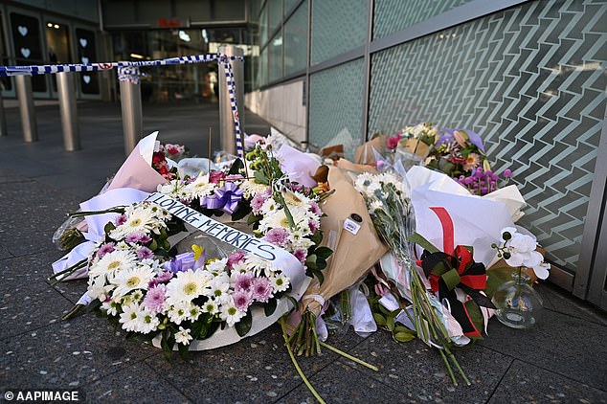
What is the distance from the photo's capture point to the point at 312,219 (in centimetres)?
181

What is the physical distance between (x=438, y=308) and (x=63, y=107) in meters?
6.64

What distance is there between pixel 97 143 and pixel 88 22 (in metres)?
15.8

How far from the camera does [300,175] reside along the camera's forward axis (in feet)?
8.03

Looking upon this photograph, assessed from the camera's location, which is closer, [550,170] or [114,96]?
[550,170]

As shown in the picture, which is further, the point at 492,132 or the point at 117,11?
the point at 117,11

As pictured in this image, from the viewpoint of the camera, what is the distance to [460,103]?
319cm

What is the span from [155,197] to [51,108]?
607 inches

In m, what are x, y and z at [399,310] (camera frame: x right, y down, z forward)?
(0.41, 0.46, 1.82)

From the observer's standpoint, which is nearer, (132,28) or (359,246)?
(359,246)

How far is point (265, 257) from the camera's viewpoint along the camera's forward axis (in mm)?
1604

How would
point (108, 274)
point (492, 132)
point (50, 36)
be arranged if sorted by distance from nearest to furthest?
point (108, 274) → point (492, 132) → point (50, 36)

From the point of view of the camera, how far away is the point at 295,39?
8969 mm

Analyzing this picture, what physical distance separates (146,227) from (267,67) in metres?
14.1

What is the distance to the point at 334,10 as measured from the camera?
596 cm

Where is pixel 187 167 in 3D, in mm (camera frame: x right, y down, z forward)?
(-767, -230, 2830)

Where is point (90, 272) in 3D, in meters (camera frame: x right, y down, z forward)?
(-0.80, 0.26, 1.61)

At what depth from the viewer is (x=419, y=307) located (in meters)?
1.67

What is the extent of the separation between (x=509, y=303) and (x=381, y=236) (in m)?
0.60

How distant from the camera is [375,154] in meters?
2.75

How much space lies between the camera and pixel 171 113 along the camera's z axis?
15.4 meters

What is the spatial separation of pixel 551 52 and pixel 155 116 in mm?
13068

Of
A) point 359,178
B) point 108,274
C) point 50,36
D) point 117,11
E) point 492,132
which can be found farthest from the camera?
point 117,11
